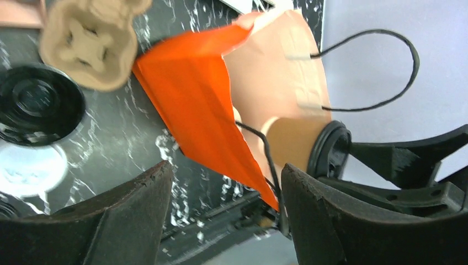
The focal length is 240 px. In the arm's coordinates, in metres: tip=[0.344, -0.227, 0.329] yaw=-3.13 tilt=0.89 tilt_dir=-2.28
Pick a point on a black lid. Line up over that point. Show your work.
Black lid: at (43, 106)
Where the gripper would land: (104, 108)
Error right in the image ≈ -0.079 m
Error up in the image ≈ 0.012 m
Image right, in the arm's axes = (cos(yaw), sin(yaw)) = (cos(-3.13), sin(-3.13)) = (-1.000, -0.012)
Image up, in the arm's axes = (-sin(yaw), cos(yaw)) = (0.012, -1.000)
Move = error right × image right + error up × image up = -0.079 × (-1.000, -0.012) + 0.012 × (0.012, -1.000) = (0.079, -0.011) m
New position = tip + move = (0.344, -0.227) + (0.079, -0.011) = (0.423, -0.238) m
Length of the move = √(0.079² + (-0.011)²) = 0.080 m
Lined up already (within 0.02 m)? 0.080 ≥ 0.02, so no
